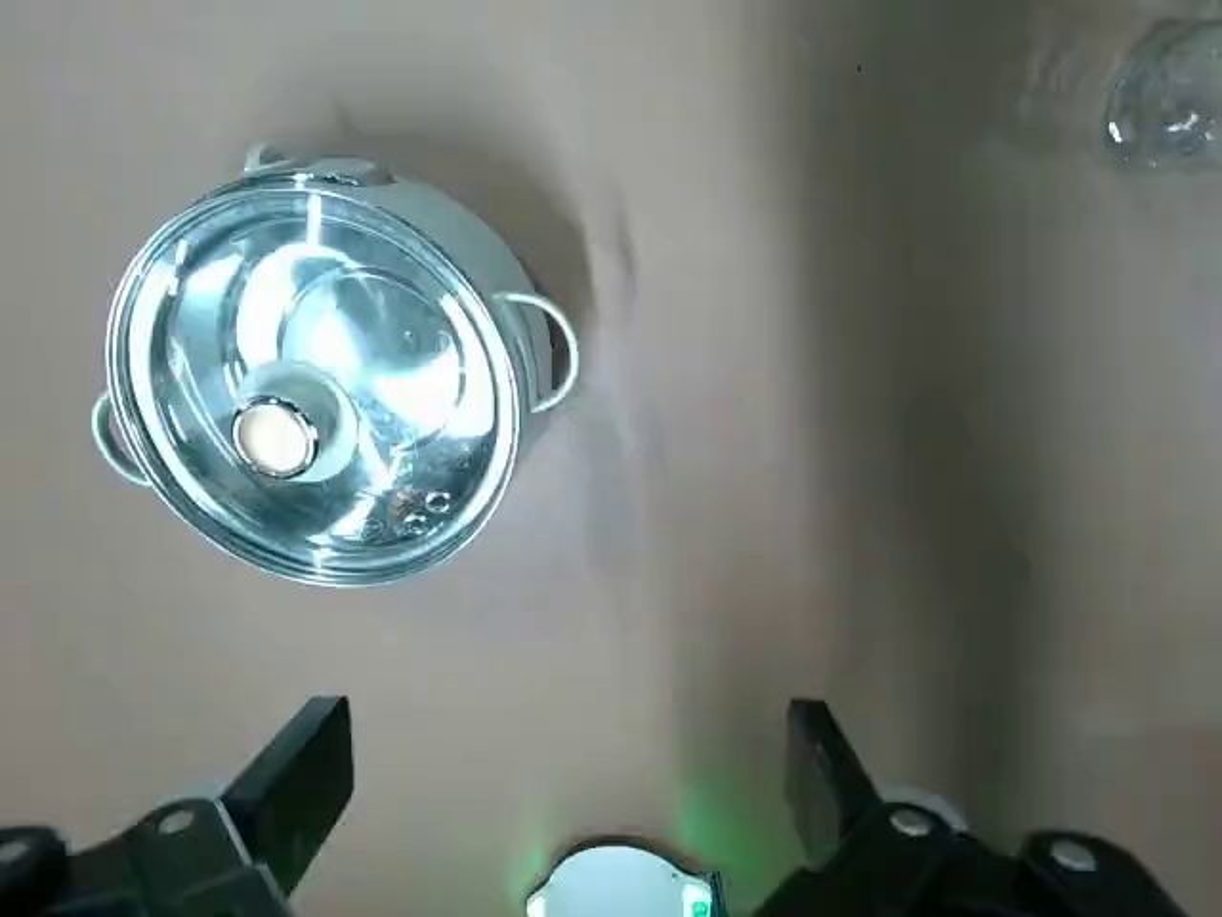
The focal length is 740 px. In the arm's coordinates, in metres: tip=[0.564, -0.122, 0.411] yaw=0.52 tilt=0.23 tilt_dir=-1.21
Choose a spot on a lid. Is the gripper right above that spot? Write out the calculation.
Lid: pixel (316, 392)
Spot straight below the gripper: (632, 343)
Gap right in the image ≈ -0.165 m
Gap up in the image ≈ 0.004 m
Image right, in the arm's axes = (cos(yaw), sin(yaw)) = (cos(0.52), sin(0.52)) = (0.868, 0.497)
Image up, in the arm's axes = (-sin(yaw), cos(yaw)) = (-0.497, 0.868)
Move = gap right × image right + gap up × image up = -0.165 × (0.868, 0.497) + 0.004 × (-0.497, 0.868) = (-0.145, -0.079) m
New position = tip + move = (0.564, -0.122) + (-0.145, -0.079) = (0.419, -0.201) m
Length of the move = √((-0.145)² + (-0.079)²) = 0.165 m
Lined up (within 0.02 m)? 0.165 ≥ 0.02, so no
